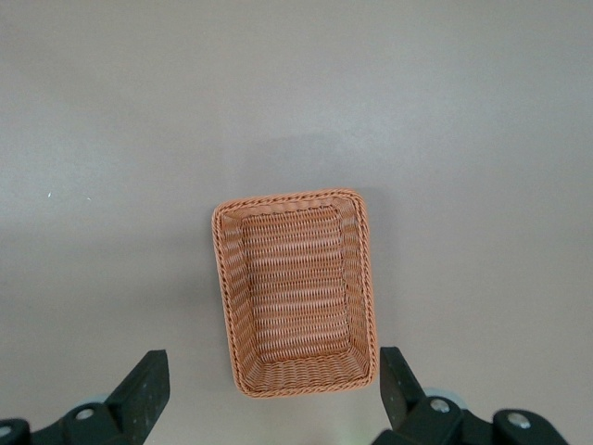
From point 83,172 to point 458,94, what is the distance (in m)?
0.65

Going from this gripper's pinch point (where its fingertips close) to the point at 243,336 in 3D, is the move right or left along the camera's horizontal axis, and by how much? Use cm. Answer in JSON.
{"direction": "left", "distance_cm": 8.5}

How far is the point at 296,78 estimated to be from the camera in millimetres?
589

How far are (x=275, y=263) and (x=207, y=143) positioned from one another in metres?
0.24

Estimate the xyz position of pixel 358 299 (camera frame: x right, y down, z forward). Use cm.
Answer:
(9.9, 12.7, 60.2)

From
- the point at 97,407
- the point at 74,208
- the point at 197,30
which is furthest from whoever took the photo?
the point at 74,208

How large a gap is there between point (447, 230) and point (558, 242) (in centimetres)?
19.6

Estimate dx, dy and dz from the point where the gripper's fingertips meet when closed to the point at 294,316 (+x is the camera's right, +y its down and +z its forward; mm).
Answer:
(2, 106, 480)

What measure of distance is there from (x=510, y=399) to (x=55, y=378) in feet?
2.82

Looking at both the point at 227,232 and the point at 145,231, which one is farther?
the point at 145,231

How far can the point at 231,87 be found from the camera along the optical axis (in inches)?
23.34

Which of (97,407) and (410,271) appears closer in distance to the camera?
(97,407)

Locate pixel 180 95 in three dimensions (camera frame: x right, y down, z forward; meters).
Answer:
(-0.198, -0.214, 0.596)

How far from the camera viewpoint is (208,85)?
1.946 feet

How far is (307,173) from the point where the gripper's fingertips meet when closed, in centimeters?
47.2

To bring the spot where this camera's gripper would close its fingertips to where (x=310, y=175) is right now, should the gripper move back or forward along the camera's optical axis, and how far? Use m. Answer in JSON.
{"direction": "forward", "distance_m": 0.449}

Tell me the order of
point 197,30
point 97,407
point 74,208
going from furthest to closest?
point 74,208 > point 197,30 > point 97,407

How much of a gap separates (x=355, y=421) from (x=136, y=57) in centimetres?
75.3

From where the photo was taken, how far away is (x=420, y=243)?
0.63 metres

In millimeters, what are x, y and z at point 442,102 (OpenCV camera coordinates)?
(238, -201, 591)

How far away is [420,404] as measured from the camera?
109mm

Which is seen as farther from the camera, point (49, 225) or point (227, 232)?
point (49, 225)

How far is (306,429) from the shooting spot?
0.68m

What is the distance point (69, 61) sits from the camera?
59.0 cm

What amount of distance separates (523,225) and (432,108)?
10.25 inches

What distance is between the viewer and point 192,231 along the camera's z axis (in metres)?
0.63

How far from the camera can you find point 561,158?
600mm
